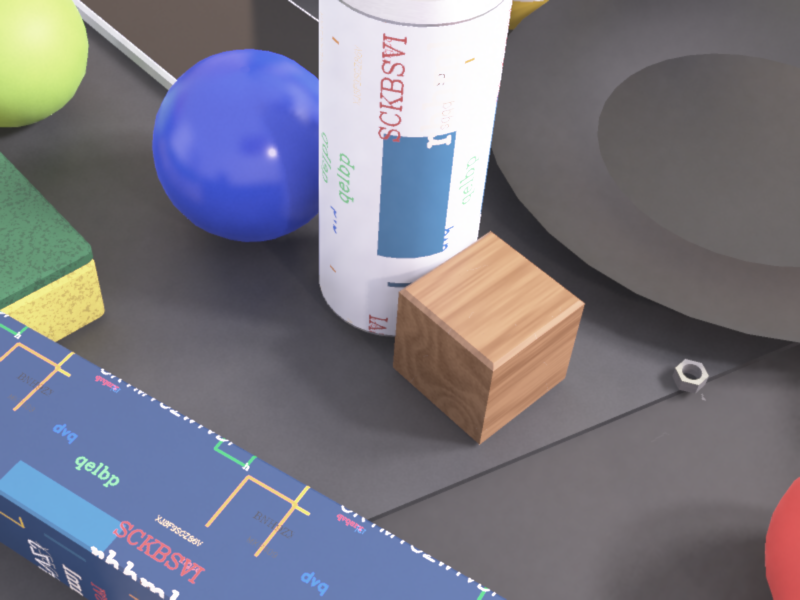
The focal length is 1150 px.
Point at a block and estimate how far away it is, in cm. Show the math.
Pixel: (485, 335)
Edges: (427, 396), (539, 270)
Size in pixels = sqrt((539 - 427)**2 + (396 - 270)**2) = 169 px
Actual size ~ 5.5 cm
Depth = focal length * actual size / size in pixels = 1150 * 5.5 / 169 = 37.4 cm
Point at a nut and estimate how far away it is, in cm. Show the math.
Pixel: (693, 370)
Edges: (674, 372), (706, 380)
Size in pixels = sqrt((706 - 674)**2 + (380 - 372)**2) = 33 px
Actual size ~ 1.1 cm
Depth = focal length * actual size / size in pixels = 1150 * 1.1 / 33 = 38.3 cm
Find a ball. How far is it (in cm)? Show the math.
Pixel: (241, 145)
Edges: (235, 50), (235, 239)
Size in pixels = 239 - 50 = 189 px
Actual size ~ 6.3 cm
Depth = focal length * actual size / size in pixels = 1150 * 6.3 / 189 = 38.3 cm
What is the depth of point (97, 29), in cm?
49.3
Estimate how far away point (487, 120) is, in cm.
33.4
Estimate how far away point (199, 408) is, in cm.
36.9
